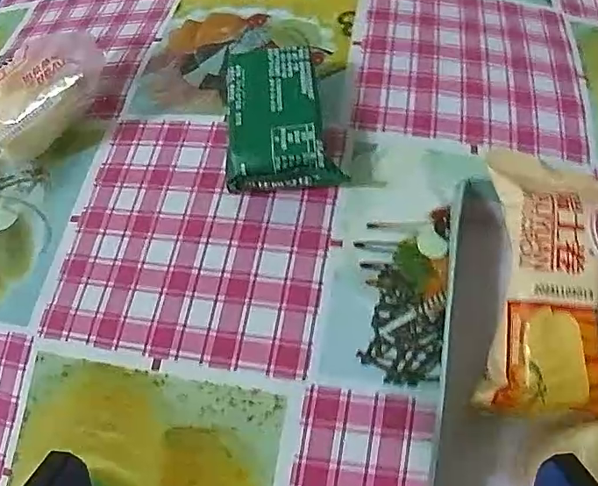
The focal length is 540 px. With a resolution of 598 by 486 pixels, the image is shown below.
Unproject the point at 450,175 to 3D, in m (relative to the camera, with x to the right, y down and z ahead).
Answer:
(0.070, -0.032, 0.242)

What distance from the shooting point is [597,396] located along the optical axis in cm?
16.0

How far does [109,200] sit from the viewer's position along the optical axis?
25.3cm

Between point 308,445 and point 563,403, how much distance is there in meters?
0.094

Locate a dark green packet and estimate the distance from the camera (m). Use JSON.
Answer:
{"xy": [277, 120], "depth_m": 0.232}

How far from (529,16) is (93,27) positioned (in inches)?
10.89

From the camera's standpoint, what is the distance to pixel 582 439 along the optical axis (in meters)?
0.148

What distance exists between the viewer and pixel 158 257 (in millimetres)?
235

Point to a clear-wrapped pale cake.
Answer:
[36,98]

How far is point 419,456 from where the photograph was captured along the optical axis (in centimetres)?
18.5

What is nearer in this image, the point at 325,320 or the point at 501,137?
the point at 325,320

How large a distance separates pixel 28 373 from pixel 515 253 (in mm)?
205

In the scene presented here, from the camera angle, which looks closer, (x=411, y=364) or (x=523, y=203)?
(x=523, y=203)

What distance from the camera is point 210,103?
0.274m

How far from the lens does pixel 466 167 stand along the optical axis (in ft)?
0.799

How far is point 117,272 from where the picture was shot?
9.16 inches

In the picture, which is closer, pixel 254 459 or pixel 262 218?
pixel 254 459

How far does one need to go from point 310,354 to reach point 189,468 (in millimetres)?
65

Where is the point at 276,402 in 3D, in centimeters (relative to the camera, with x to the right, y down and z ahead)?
(-0.9, 6.1, 20.0)
